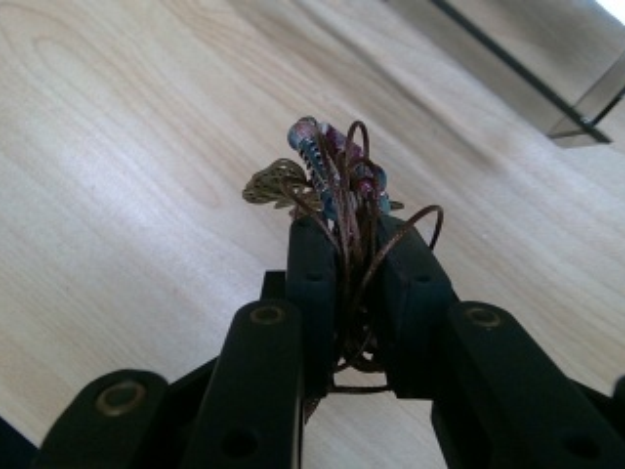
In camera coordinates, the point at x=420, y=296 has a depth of 7.6 cm.
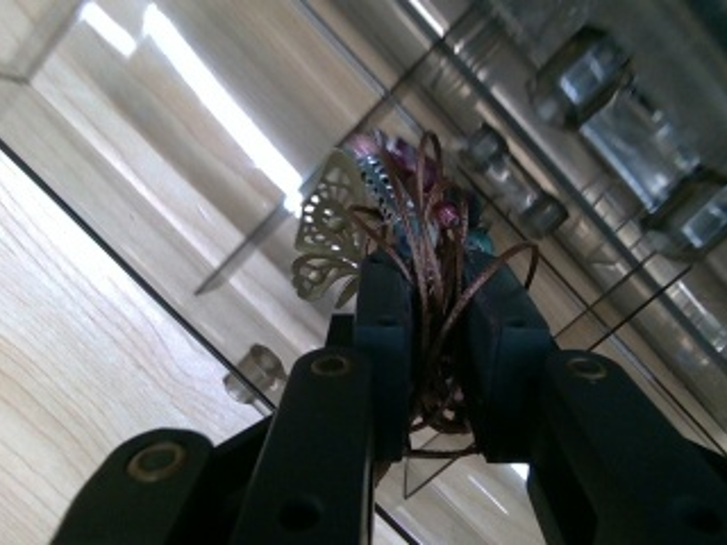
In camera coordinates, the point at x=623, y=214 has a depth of 15.4 cm.
